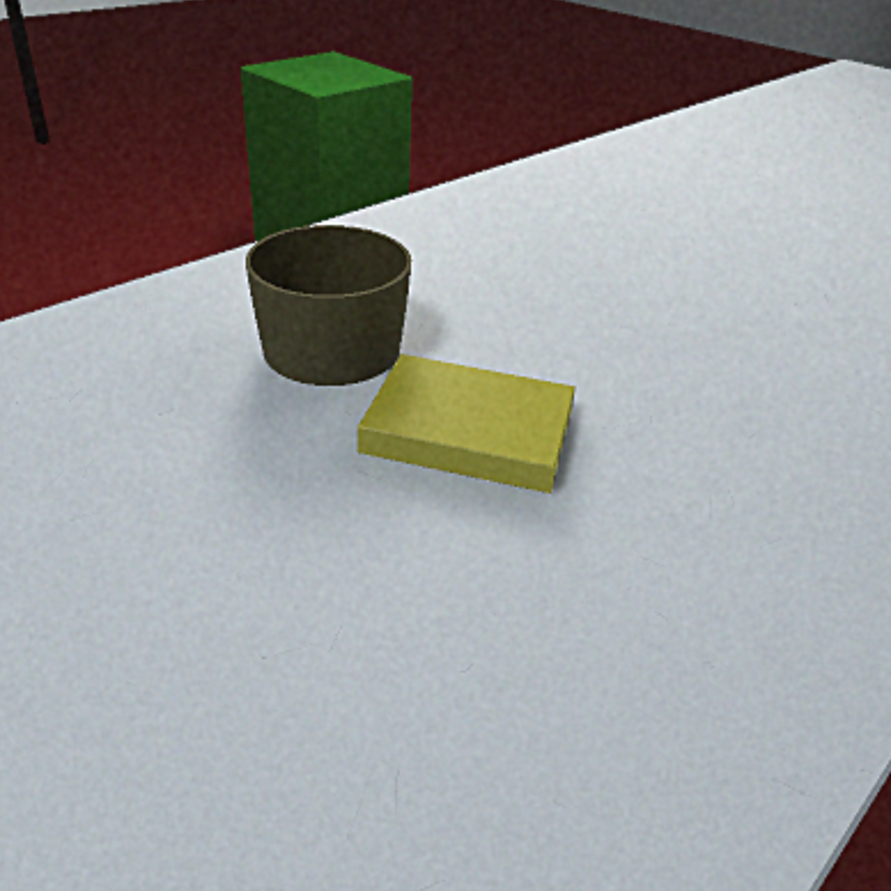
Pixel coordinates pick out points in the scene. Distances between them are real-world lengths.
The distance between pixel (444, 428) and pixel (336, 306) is 9.0 centimeters.
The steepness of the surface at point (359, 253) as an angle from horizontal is 85 degrees.
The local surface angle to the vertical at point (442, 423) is 90 degrees.
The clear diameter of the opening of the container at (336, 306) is 9.1 centimeters.
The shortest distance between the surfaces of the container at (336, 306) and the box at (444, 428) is 0.9 centimeters.
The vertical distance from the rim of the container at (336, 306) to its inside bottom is 5.9 centimeters.
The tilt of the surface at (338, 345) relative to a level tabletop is 84 degrees.
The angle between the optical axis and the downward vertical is 52 degrees.
